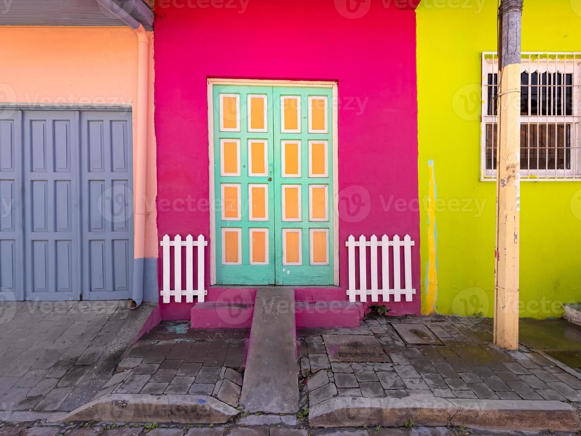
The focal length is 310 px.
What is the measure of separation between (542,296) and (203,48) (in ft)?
18.7

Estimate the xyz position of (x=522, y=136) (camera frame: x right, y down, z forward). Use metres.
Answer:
(3.27, -1.16, 4.60)

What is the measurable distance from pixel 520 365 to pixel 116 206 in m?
4.96

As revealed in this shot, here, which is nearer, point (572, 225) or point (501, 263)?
point (501, 263)

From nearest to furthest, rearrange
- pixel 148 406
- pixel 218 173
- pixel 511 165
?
pixel 148 406 → pixel 511 165 → pixel 218 173

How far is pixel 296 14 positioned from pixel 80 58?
114 inches

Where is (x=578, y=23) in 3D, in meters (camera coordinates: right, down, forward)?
(3.92, -2.66, 4.48)

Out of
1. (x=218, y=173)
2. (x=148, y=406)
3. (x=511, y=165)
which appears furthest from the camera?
(x=218, y=173)

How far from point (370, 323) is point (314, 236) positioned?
4.35ft

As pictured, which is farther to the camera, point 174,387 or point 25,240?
point 25,240

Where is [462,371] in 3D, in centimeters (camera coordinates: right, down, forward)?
(163, 146, 306)

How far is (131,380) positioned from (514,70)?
4.93 metres

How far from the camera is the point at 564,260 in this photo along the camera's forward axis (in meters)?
4.52

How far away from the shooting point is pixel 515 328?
3.53 meters

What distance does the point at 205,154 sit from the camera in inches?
160

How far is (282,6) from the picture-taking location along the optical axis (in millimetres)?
4122

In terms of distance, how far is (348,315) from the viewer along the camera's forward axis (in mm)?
4003

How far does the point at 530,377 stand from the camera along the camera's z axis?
118 inches

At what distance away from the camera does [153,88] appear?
157 inches

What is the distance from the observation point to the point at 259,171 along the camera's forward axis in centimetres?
423

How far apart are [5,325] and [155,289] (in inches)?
67.5

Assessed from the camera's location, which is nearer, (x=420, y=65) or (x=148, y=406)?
(x=148, y=406)

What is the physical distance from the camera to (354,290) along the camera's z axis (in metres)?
4.19
